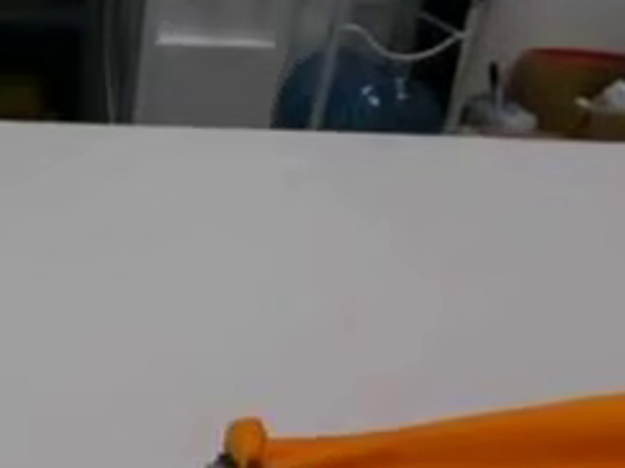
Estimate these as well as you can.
The z-distance from the camera to point (333, 379) is 38.1 centimeters.
The range from the camera to point (219, 57) is 165.5 centimeters.
The difference in camera distance, point (466, 101) minus point (248, 281), is 180.1 centimeters.
The distance of point (466, 101) from point (600, 50) is about 49.6 centimeters.
The straight-line distance between point (333, 379) and point (50, 430) is 12.9 centimeters.
The distance between the camera and point (343, 381) comes out to 38.1 centimeters.
